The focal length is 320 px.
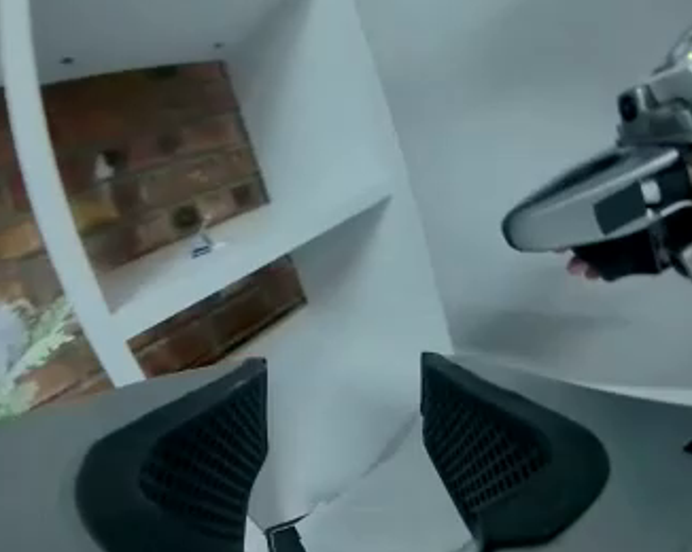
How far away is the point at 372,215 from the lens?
13.18 inches

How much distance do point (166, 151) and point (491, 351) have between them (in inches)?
31.65

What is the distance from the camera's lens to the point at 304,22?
26.2 centimetres

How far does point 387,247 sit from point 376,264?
0.03 metres

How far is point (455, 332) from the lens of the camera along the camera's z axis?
0.81 metres

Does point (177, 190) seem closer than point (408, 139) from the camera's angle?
Yes

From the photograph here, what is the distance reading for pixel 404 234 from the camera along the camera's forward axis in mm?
323

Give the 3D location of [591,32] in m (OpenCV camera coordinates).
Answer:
(0.384, -0.344, 0.327)

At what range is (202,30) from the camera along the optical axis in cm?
26.4

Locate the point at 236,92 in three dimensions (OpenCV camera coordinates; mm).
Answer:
(-156, -254, 386)

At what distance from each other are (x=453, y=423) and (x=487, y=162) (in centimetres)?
57.8

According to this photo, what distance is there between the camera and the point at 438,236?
0.70 metres

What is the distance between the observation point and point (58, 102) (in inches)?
11.15

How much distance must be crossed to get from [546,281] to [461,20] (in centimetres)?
52.3

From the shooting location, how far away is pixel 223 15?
25.0cm

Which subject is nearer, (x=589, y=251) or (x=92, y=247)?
(x=589, y=251)

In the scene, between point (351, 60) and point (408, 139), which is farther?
point (408, 139)
